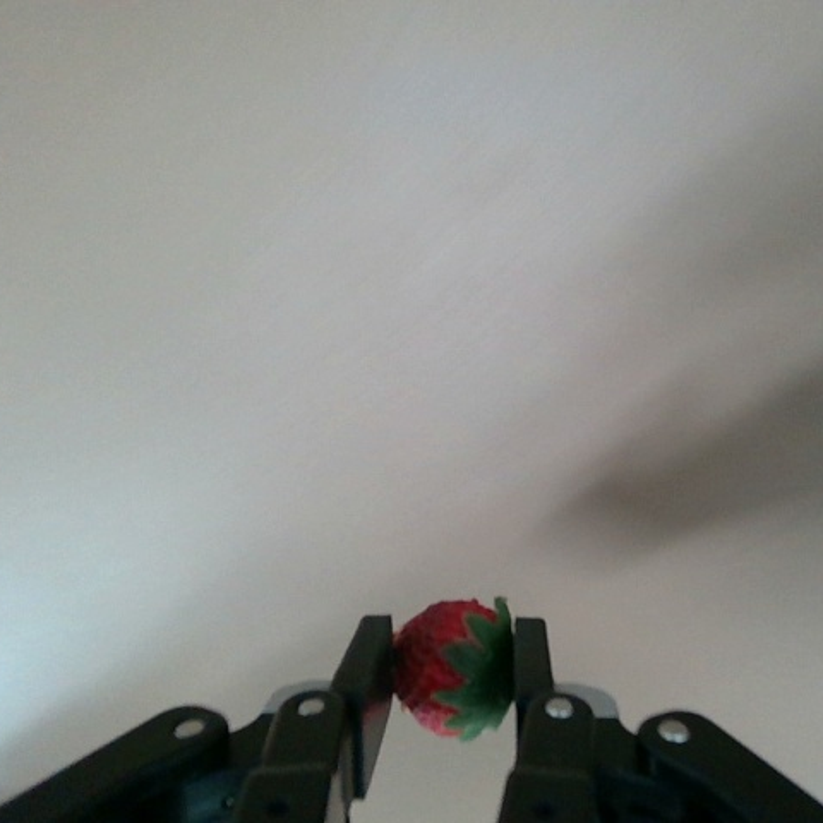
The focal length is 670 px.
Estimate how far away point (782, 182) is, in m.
0.19
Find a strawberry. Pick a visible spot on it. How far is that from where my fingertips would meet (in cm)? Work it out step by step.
Where the fingertips would meet: pixel (456, 655), depth ≈ 16.4 cm
Strawberry: pixel (451, 652), depth ≈ 14.4 cm
Ahead = object depth - fingertip depth = 14.4 - 16.4 = -2.0 cm
Right of the fingertips ≈ 0.0 cm
Down from the fingertips ≈ -0.8 cm
Total distance = √(ahead² + right² + down²) = √((-2.0)² + 0.0² + (-0.8)²) = 2.2 cm
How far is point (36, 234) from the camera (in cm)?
25.7
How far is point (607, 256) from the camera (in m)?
0.20
